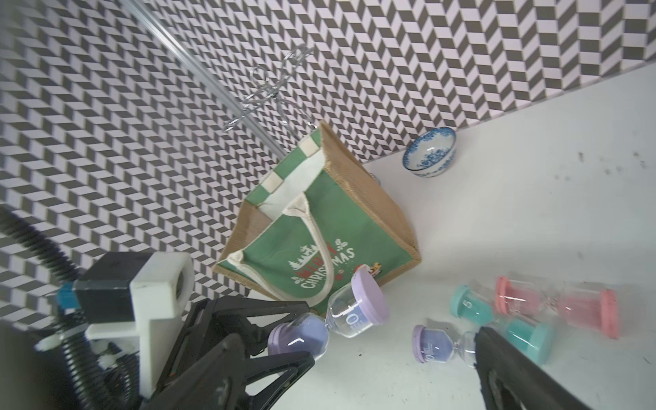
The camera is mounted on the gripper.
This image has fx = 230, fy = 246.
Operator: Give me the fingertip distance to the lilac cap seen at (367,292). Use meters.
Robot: 0.100
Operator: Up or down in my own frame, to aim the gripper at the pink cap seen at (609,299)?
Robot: down
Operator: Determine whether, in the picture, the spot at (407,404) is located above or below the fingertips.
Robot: below
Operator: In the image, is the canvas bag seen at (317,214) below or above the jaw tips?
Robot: above
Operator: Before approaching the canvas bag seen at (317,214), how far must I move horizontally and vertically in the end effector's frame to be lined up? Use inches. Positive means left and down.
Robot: (+1.6, +2.2)
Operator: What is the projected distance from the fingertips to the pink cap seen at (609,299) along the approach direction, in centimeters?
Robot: 9.8
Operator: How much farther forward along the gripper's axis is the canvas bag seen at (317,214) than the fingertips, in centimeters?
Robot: 22.7
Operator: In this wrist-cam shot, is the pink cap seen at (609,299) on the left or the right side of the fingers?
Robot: right
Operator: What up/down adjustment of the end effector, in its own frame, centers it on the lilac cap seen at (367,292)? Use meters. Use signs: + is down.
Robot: +0.053
